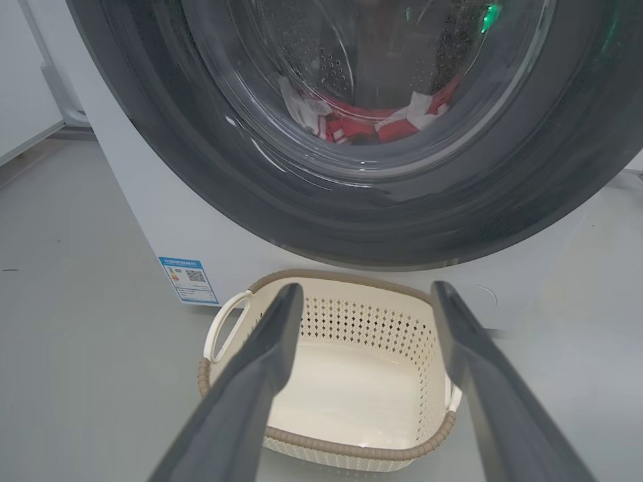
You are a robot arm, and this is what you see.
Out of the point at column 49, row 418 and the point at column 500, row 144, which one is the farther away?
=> point at column 49, row 418
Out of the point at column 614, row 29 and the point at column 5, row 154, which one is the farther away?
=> point at column 5, row 154
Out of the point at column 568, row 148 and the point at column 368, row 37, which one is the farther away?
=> point at column 368, row 37
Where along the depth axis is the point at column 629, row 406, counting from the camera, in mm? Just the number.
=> 413
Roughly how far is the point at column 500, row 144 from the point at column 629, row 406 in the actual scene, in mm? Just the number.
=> 459
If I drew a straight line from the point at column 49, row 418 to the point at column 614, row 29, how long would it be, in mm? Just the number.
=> 715
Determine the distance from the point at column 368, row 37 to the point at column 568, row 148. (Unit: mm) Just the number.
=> 215
